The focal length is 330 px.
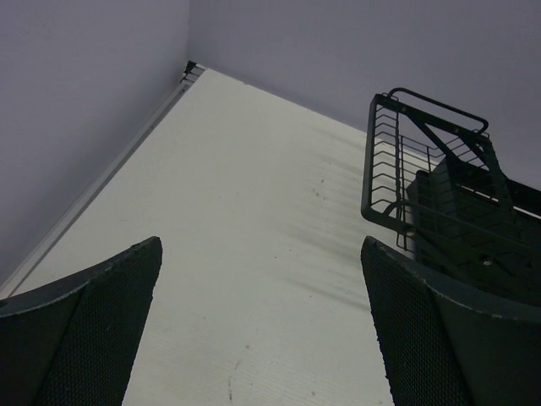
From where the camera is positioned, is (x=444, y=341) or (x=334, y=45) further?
(x=334, y=45)

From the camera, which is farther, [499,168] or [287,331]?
[499,168]

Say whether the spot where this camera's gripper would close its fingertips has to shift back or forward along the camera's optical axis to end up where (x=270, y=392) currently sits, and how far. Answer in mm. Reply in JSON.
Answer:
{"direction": "forward", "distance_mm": 221}

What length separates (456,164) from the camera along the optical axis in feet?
1.932

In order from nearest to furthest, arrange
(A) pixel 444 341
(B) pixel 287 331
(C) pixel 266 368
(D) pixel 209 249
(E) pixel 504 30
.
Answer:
(A) pixel 444 341
(C) pixel 266 368
(B) pixel 287 331
(D) pixel 209 249
(E) pixel 504 30

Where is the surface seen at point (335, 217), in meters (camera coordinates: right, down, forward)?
(0.100, 0.021, 0.559)

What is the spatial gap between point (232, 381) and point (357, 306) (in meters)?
0.200

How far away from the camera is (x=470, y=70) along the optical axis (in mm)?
621

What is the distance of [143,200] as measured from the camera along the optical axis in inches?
18.92

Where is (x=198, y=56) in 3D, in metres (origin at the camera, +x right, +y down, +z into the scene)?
(-0.172, -0.331, 0.726)

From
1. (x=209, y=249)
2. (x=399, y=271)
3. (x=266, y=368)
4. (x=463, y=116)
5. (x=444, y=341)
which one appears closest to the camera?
(x=444, y=341)

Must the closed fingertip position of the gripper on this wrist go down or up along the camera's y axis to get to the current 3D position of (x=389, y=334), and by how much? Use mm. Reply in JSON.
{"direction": "down", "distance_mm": 21}

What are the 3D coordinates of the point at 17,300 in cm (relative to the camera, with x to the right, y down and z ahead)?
(-6.4, 2.3, 8.1)

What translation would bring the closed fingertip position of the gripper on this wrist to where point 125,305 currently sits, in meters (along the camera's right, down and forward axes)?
(-0.044, 0.010, -0.035)

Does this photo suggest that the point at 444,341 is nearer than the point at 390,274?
Yes

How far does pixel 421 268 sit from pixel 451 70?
26.03 inches

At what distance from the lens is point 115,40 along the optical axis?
45.5 cm

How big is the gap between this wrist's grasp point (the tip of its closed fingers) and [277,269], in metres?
0.328

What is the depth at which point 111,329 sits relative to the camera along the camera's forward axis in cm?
10.4

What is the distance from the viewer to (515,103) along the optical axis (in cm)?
64.5

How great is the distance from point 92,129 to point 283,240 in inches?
12.85

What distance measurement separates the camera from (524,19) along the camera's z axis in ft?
1.797

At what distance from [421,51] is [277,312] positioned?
542mm

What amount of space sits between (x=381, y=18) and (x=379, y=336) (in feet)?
2.052

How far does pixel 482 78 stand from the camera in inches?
24.60

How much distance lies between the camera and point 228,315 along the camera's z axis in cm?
41.2

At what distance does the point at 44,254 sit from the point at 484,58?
2.537ft
